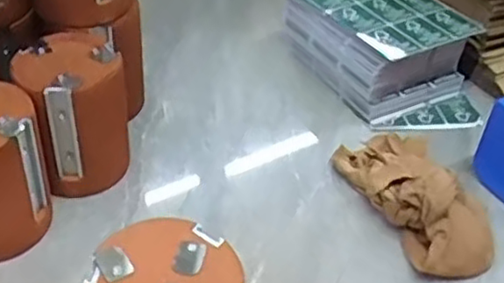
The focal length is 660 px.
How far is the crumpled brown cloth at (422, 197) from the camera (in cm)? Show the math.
Edge pixels: (370, 139), (478, 275)
True size ~ 12.9 cm
Size in pixels = sqrt((478 - 370)**2 + (275 - 139)**2) = 174 px
Depth = focal length * true size / size in pixels = 660 * 12.9 / 174 = 48.9 cm
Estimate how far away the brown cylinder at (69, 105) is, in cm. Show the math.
Edge pixels: (71, 31), (71, 198)
True size ~ 12.7 cm
Size in pixels = 198 - 31 = 167 px
Depth = focal length * true size / size in pixels = 660 * 12.7 / 167 = 50.2 cm
